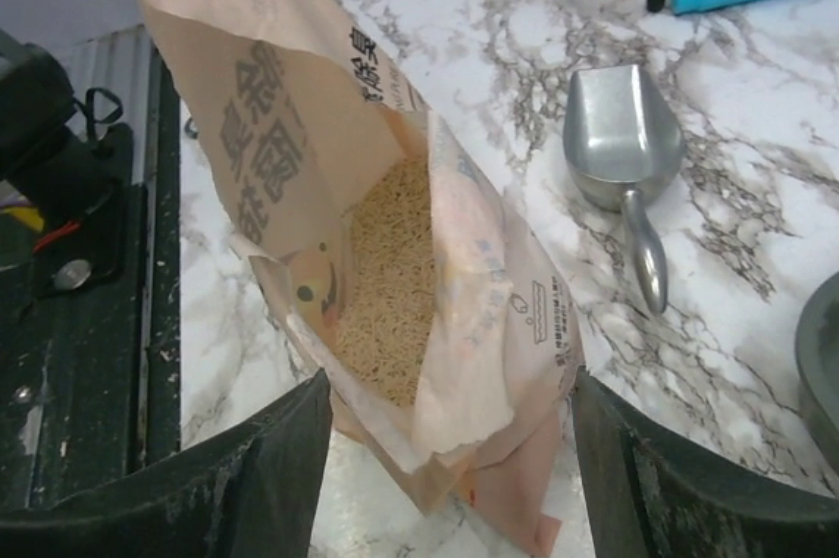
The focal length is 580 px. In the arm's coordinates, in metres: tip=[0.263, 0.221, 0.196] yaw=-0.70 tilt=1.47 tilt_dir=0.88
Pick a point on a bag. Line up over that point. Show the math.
Bag: pixel (296, 174)
Where the gripper would land: (455, 407)
Gap right in the picture ≈ -0.070 m
Gap up in the picture ≈ 0.116 m
Picture right, in the arm's axes = (cos(yaw), sin(yaw)) = (cos(-0.70), sin(-0.70)) = (0.765, -0.644)
Picture up, in the arm's axes = (-sin(yaw), cos(yaw)) = (0.644, 0.765)
Move = gap right * picture right + gap up * picture up = -0.070 * (0.765, -0.644) + 0.116 * (0.644, 0.765) = (0.021, 0.134) m
New position = tip + move = (0.263, 0.221) + (0.021, 0.134) = (0.284, 0.355) m
Length of the move = sqrt(0.021^2 + 0.134^2) = 0.136 m
Lined up before the move (within 0.02 m)? 0.136 >= 0.02, so no
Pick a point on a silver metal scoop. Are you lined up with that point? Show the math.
Silver metal scoop: pixel (625, 144)
Where the gripper would land: (455, 407)
Gap right in the picture ≈ 0.103 m
Gap up in the picture ≈ 0.289 m
Picture right, in the arm's axes = (cos(yaw), sin(yaw)) = (cos(-0.70), sin(-0.70)) = (0.765, -0.644)
Picture up, in the arm's axes = (-sin(yaw), cos(yaw)) = (0.644, 0.765)
Move = gap right * picture right + gap up * picture up = 0.103 * (0.765, -0.644) + 0.289 * (0.644, 0.765) = (0.265, 0.155) m
New position = tip + move = (0.263, 0.221) + (0.265, 0.155) = (0.528, 0.376) m
Length of the move = sqrt(0.265^2 + 0.155^2) = 0.307 m
Lined up (within 0.02 m)? 0.307 >= 0.02, so no
